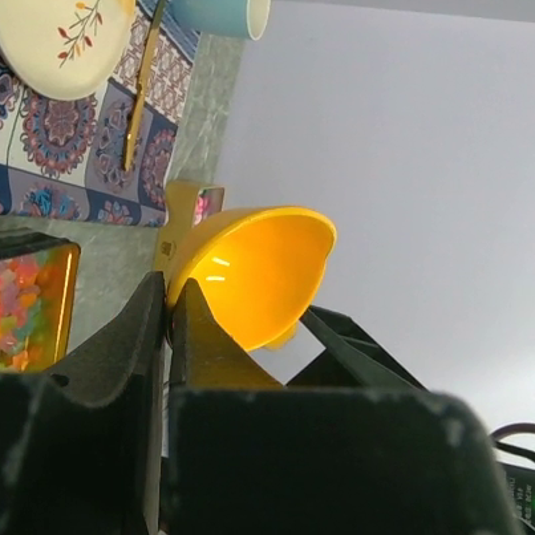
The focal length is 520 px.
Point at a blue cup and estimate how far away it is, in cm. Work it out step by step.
Location: (226, 1)
Endpoints: (171, 3), (270, 3)
Apparent size = 270 − 171 = 99 px
Actual size ≈ 12.1 cm
Distance = focal length × actual size / apparent size = 520 × 12.1 / 99 = 63.6 cm
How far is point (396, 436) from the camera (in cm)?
3.1
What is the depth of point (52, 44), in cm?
44.5
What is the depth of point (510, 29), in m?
0.783
